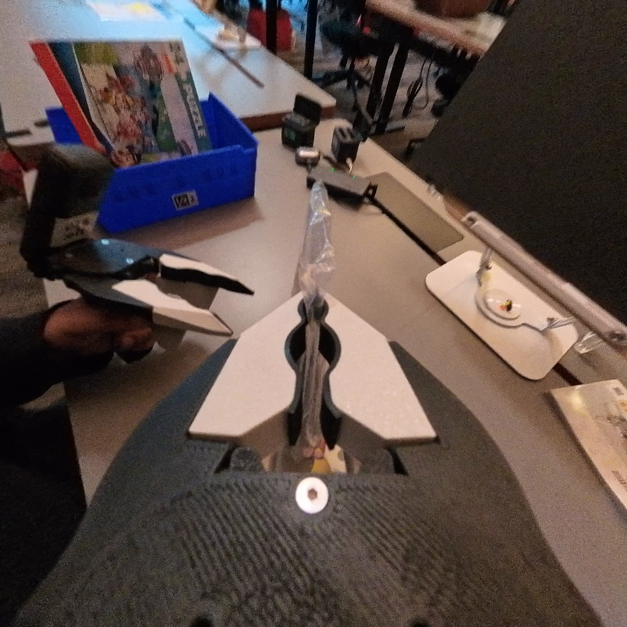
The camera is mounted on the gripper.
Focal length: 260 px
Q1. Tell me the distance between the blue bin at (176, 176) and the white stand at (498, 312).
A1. 56.5 centimeters.

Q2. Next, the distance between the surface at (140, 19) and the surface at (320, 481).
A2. 155.5 centimeters.

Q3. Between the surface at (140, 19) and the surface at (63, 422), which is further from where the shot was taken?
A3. The surface at (140, 19).

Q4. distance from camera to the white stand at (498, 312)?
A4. 43.1 centimeters.

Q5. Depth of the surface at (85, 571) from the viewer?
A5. 4.3 centimeters.

